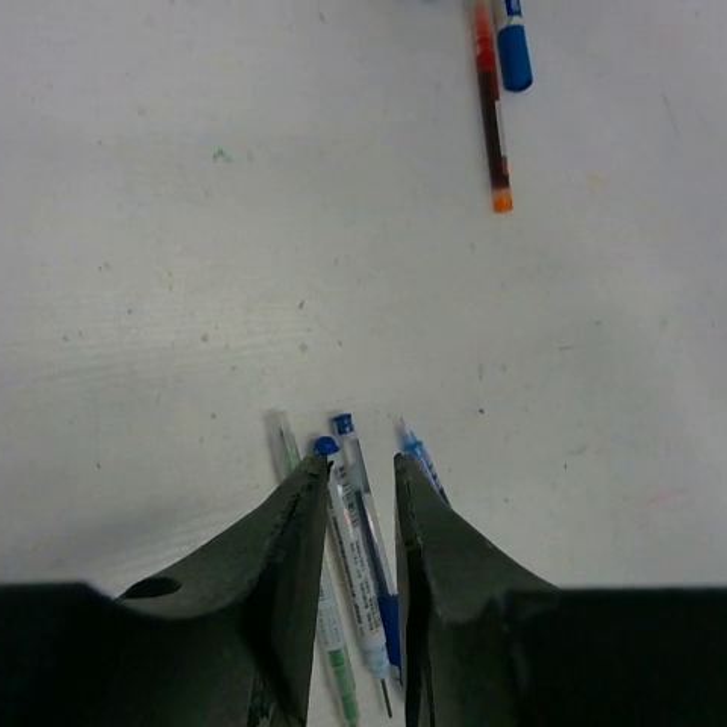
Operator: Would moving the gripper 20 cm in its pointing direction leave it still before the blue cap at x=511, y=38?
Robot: Yes.
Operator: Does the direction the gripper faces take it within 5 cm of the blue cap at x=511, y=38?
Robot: No.
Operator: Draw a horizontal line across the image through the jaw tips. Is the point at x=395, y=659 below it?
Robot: Yes.
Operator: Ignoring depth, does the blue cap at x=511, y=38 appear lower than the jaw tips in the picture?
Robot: No.
